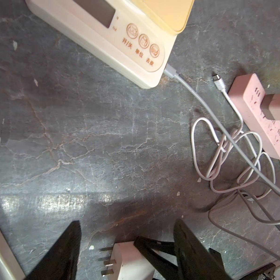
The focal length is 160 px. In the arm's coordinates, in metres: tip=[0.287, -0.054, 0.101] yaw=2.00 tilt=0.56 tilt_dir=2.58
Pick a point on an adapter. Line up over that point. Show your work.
Adapter: at (128, 261)
Going straight down, the gripper lands at: (88, 173)
Error right in the picture ≈ 0.036 m
Error up in the picture ≈ -0.103 m
Picture right, in the arm's axes = (cos(yaw), sin(yaw)) = (cos(2.00), sin(2.00)) = (-0.416, 0.909)
Picture up, in the arm's axes = (-sin(yaw), cos(yaw)) = (-0.909, -0.416)
Move = error right · picture right + error up · picture up = 0.036 · (-0.416, 0.909) + (-0.103) · (-0.909, -0.416) = (0.079, 0.076) m
New position = tip + move = (0.287, -0.054) + (0.079, 0.076) = (0.366, 0.022) m
Length of the move = √(0.079² + 0.076²) = 0.110 m
Lined up already (within 0.02 m)? 0.110 ≥ 0.02, so no
